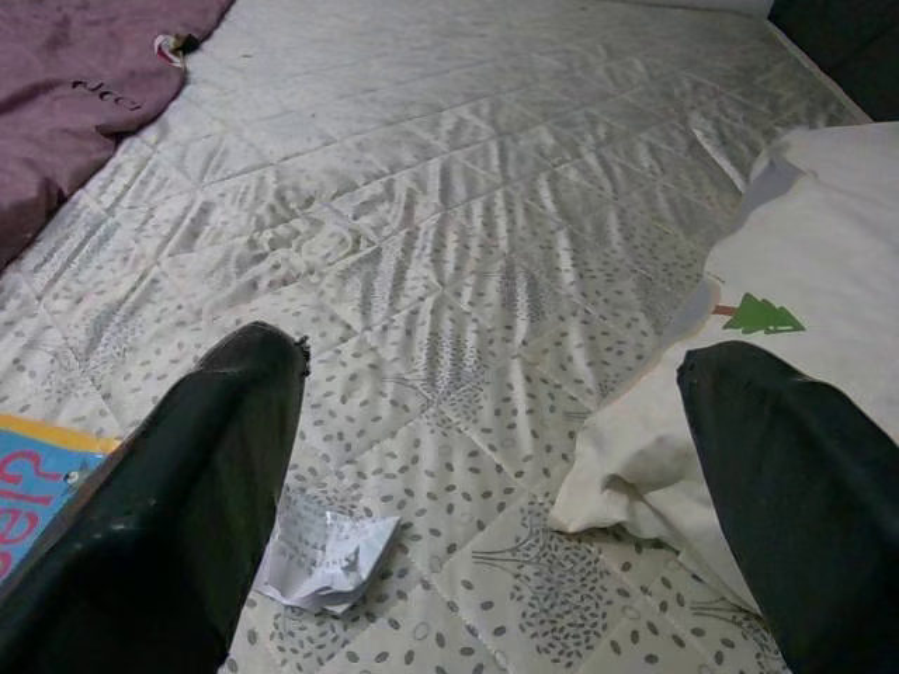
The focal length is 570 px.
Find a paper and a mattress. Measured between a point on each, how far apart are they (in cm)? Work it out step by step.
Paper: at (323, 555), depth ~ 36.4 cm
Mattress: at (479, 195), depth ~ 67.9 cm
Offset across the image ~ 32.8 cm
Depth offset = 67.9 - 36.4 = 31.5 cm
Distance = sqrt(offset across the image**2 + depth offset**2) = sqrt(32.8**2 + 31.5**2) = 45.5 cm
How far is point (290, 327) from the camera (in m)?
0.508
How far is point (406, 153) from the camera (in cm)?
72.5
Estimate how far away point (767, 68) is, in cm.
104.7
